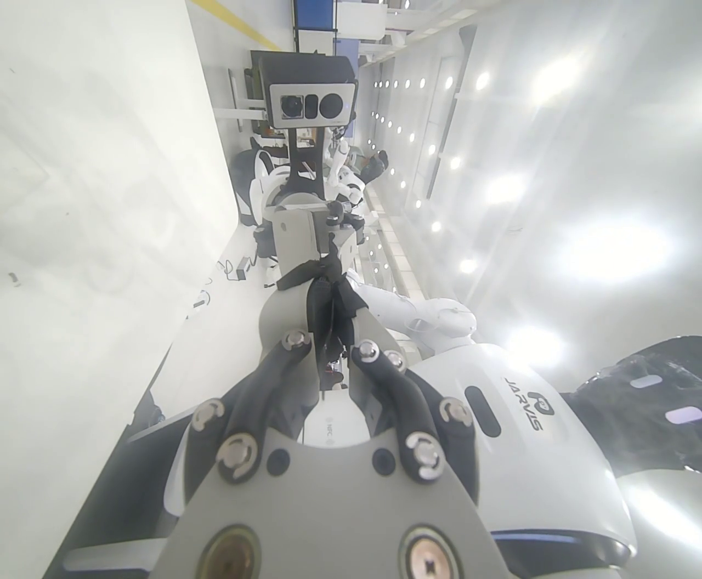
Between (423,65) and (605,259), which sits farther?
(423,65)

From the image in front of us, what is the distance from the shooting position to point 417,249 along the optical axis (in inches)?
254.40

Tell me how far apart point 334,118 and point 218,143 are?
0.511 meters

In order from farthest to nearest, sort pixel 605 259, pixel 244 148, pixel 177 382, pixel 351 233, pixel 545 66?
pixel 545 66, pixel 605 259, pixel 244 148, pixel 177 382, pixel 351 233

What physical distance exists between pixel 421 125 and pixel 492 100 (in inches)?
77.96

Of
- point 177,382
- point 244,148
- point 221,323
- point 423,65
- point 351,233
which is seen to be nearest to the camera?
point 351,233

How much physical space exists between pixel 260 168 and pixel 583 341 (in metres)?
4.618

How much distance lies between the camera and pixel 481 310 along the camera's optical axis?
4.924 metres

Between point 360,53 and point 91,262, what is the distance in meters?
7.340

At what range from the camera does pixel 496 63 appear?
170.48 inches

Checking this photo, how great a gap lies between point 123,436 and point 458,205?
19.893ft

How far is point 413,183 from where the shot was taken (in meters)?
6.667

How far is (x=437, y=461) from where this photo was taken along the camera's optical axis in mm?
56

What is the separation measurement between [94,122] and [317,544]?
0.418 meters

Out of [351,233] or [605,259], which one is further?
[605,259]

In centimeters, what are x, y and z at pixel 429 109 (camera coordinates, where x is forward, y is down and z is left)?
(595.7, -431.9, -222.5)

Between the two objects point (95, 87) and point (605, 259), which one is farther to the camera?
point (605, 259)

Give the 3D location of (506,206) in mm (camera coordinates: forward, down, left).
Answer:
(4307, -1427, -2968)

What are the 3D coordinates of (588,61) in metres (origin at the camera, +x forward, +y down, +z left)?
(3.168, -2.923, -3.242)

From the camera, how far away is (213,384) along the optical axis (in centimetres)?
190.6

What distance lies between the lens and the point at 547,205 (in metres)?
3.706

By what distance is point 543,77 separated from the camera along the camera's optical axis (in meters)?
3.648

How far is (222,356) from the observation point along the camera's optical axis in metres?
2.067
